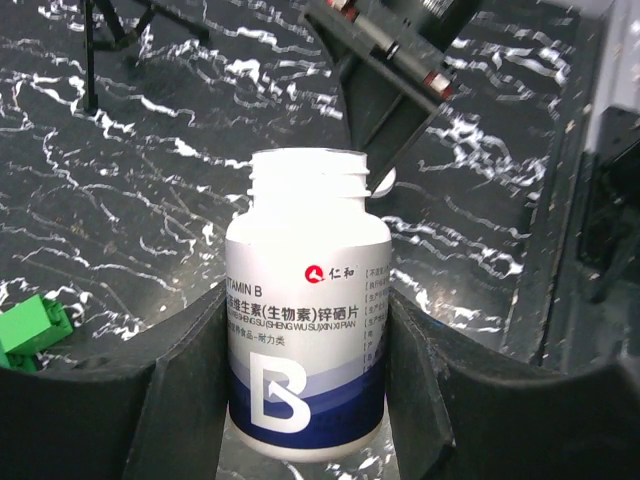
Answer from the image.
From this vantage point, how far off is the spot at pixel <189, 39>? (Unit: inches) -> ~18.5 inches
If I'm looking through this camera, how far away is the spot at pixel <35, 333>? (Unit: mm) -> ~309 millimeters
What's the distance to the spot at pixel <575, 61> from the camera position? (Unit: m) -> ~0.464 meters
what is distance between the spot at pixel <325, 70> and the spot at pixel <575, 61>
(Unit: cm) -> ~30.1 centimeters
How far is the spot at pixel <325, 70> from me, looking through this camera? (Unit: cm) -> ~45.3 centimeters
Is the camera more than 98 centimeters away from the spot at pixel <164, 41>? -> No
